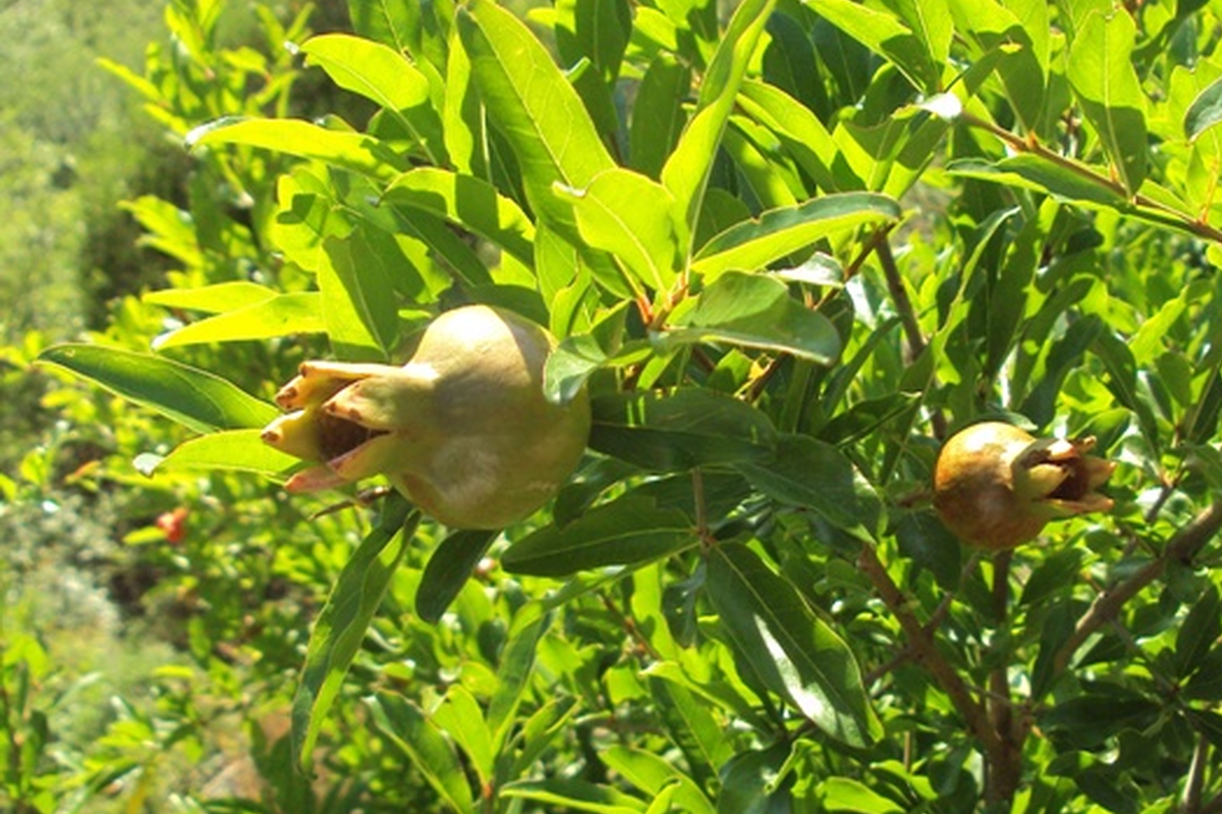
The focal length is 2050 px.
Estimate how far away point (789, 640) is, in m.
0.476
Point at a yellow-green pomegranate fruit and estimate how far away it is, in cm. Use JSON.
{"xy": [441, 423], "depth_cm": 42.3}
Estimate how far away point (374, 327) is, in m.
0.463
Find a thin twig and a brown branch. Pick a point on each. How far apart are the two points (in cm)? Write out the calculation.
Thin twig: pixel (926, 649), depth: about 56.1 cm
Brown branch: pixel (1190, 537), depth: about 57.0 cm
Difference in the image plane: about 8.0 cm
Depth difference = 57.0 - 56.1 = 0.9 cm
Straight-line distance = sqrt(difference in the image plane^2 + depth difference^2) = sqrt(8.0^2 + 0.9^2) = 8.1 cm
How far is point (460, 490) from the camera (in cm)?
42.4
